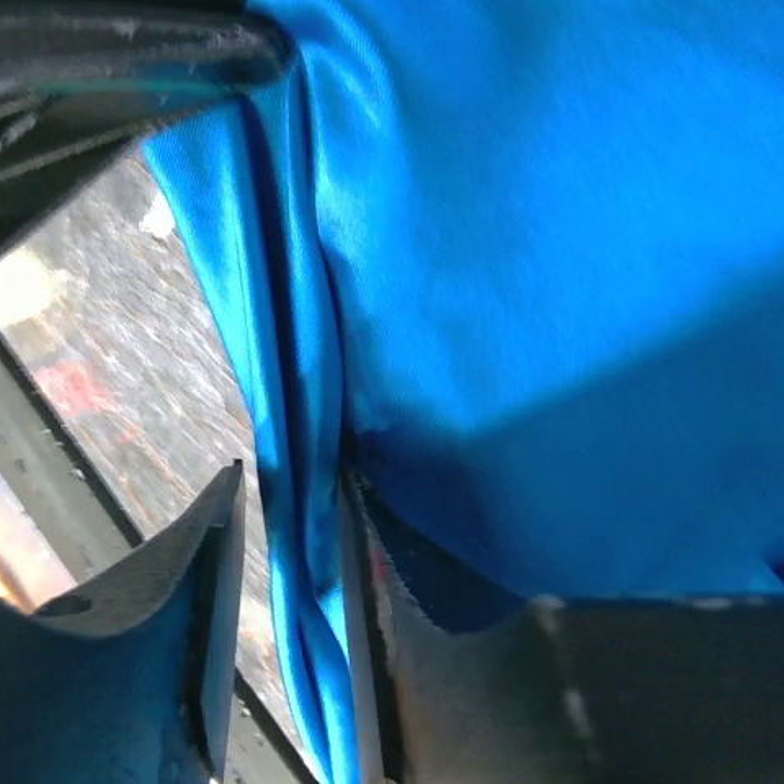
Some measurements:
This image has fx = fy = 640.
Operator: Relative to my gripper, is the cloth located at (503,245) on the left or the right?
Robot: The lateral correction needed for the cloth located at (503,245) is to the right.
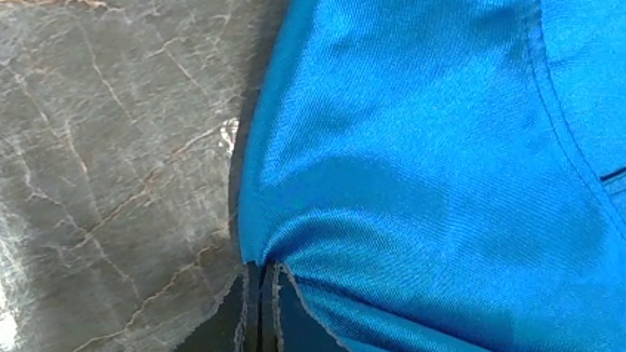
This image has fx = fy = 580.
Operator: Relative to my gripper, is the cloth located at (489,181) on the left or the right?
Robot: The lateral correction needed for the cloth located at (489,181) is to the right.
